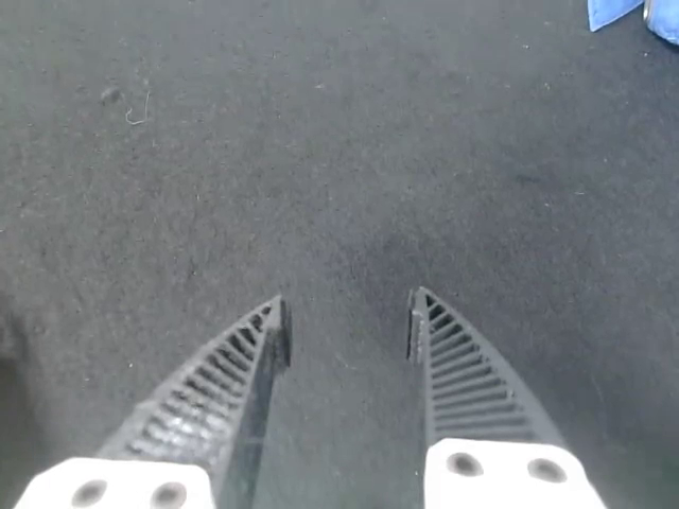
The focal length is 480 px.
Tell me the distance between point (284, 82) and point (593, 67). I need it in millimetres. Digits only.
142

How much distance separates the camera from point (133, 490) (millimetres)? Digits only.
70

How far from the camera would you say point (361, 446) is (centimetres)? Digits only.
17.4

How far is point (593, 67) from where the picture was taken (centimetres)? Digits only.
21.8

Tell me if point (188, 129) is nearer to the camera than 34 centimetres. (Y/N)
Y

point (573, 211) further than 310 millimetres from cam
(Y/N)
N

